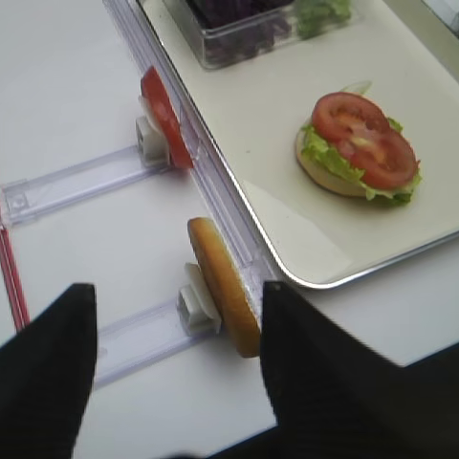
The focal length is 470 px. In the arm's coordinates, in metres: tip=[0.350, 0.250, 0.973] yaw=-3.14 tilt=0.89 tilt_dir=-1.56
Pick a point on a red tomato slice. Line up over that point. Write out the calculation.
Red tomato slice: pixel (152, 88)
Spot straight below the gripper: (179, 411)
Error right in the picture ≈ -0.019 m
Error up in the picture ≈ 0.217 m
Picture right, in the arm's axes = (cos(yaw), sin(yaw)) = (cos(-3.14), sin(-3.14)) = (-1.000, -0.002)
Picture up, in the arm's axes = (-sin(yaw), cos(yaw)) = (0.002, -1.000)
Move = error right * picture right + error up * picture up = -0.019 * (-1.000, -0.002) + 0.217 * (0.002, -1.000) = (0.019, -0.217) m
Target = tip + move = (0.350, 0.250) + (0.019, -0.217) = (0.369, 0.033) m
Distance to move = sqrt(0.019^2 + (-0.217)^2) = 0.218 m
Lined up before moving (within 0.02 m)? 0.218 >= 0.02, so no
